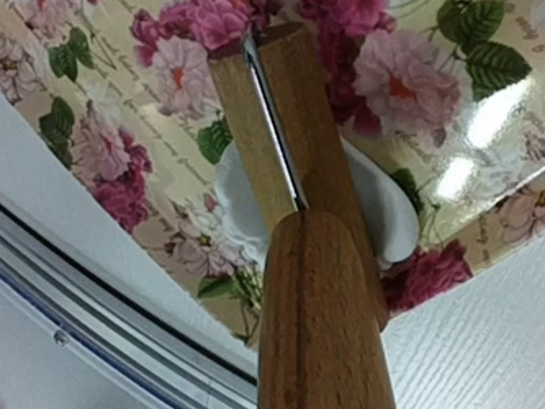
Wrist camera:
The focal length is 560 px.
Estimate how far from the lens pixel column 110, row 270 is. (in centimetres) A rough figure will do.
About 32 centimetres
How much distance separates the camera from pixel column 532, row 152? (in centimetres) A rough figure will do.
About 15 centimetres
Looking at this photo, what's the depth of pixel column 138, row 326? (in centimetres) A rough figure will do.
About 32 centimetres
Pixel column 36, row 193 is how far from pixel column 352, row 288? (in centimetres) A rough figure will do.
About 26 centimetres
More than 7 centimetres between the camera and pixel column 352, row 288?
Yes
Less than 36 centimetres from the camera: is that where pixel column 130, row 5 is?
Yes
